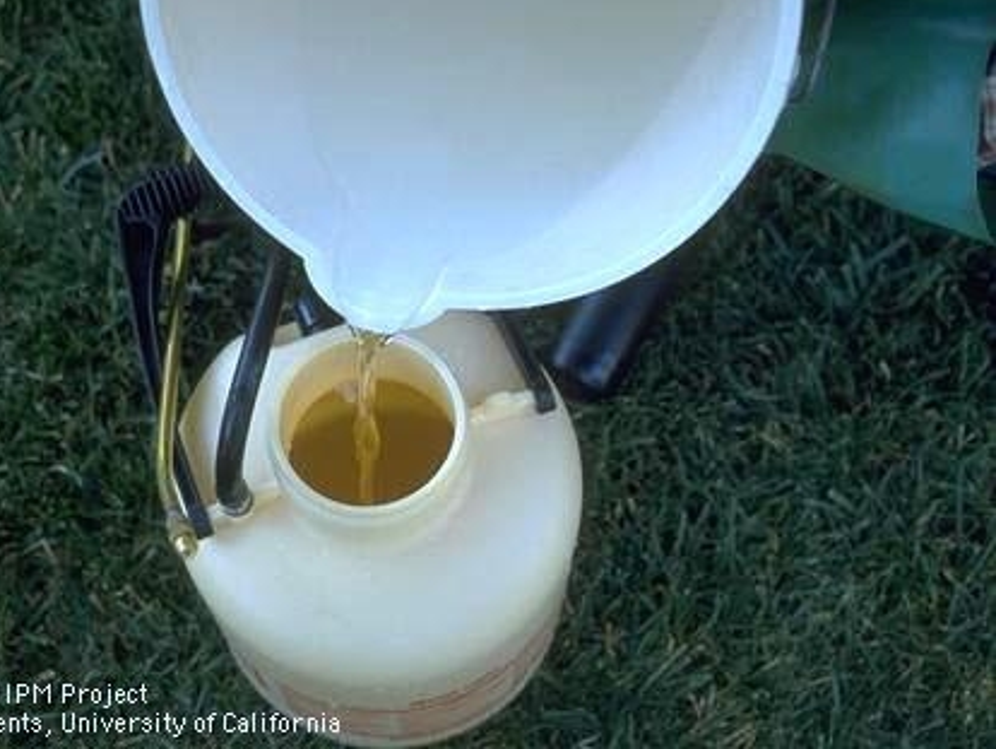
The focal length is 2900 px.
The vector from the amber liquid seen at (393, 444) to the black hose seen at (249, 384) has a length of 0.1 m.
